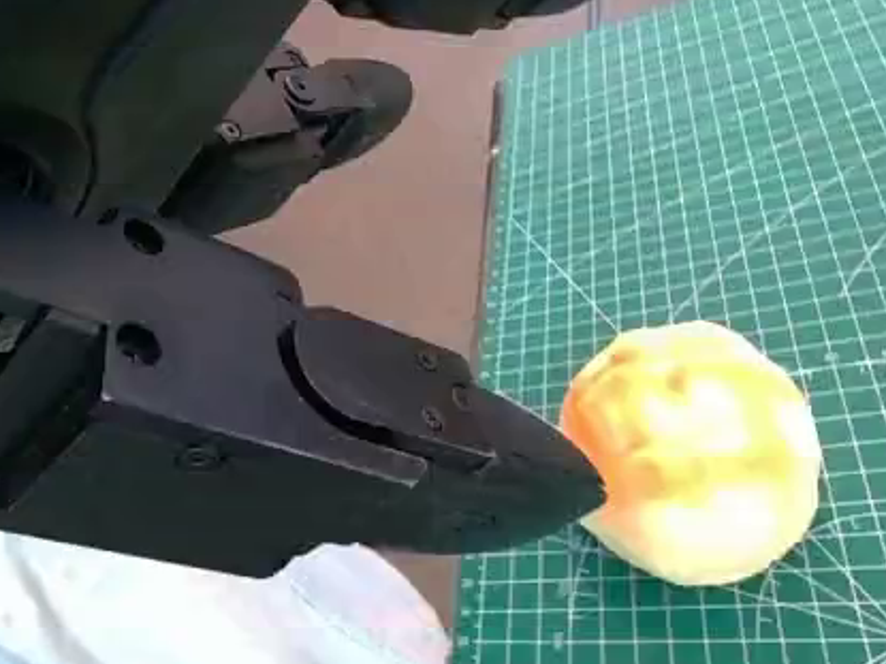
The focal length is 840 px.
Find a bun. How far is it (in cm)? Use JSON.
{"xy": [697, 453], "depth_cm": 21.6}
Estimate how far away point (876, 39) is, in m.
0.351
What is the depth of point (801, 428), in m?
0.218
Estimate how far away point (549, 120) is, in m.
0.426
